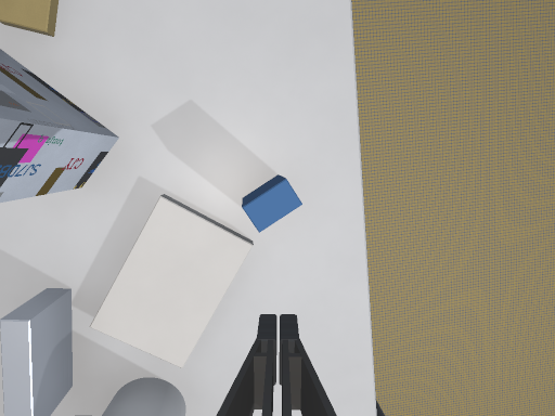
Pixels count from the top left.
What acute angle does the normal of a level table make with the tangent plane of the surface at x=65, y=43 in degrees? 90
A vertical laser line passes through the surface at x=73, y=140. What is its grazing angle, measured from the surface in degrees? 0
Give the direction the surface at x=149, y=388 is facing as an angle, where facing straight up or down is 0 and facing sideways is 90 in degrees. 86
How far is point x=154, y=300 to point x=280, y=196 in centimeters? 13.6
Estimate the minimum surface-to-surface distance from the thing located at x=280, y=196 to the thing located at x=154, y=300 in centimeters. 1.8
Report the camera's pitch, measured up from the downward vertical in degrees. 10
